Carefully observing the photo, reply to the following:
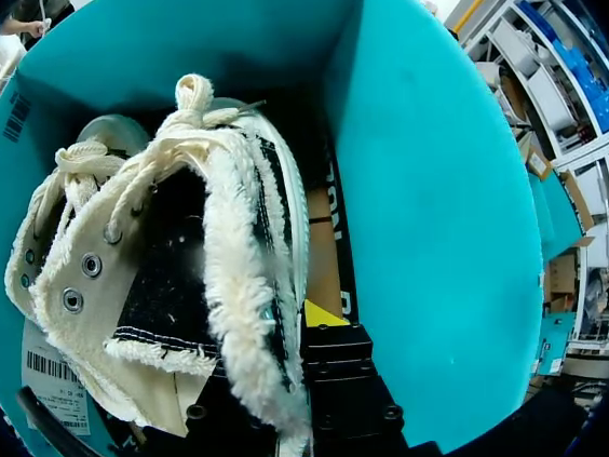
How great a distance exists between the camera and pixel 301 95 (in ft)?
0.646

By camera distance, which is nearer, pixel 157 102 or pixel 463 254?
pixel 463 254

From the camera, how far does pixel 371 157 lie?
0.126 metres

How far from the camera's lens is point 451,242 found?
79mm

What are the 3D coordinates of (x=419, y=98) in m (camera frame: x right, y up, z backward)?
(0.053, 0.058, -0.082)

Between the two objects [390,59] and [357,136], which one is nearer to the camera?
[390,59]

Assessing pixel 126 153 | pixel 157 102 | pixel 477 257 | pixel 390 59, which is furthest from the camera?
pixel 157 102

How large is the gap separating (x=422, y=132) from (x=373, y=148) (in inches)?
1.61

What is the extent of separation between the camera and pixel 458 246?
0.076 meters

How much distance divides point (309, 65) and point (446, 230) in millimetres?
176

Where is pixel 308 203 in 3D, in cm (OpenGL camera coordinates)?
(0.3, 2.1, -18.8)

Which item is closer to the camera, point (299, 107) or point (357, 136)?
point (357, 136)

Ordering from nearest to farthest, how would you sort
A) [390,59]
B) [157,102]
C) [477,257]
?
[477,257] < [390,59] < [157,102]

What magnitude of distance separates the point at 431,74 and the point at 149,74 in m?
0.200

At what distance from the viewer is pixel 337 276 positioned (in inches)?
7.20

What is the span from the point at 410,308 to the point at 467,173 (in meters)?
0.072

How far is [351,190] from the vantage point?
0.153m

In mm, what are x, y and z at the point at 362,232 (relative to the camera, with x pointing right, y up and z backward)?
(37, -3, -144)

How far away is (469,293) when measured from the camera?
7.0 cm

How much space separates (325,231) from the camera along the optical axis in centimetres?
18.7

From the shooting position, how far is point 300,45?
5.52 inches

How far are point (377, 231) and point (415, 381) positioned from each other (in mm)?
93

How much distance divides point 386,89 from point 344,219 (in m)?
0.094
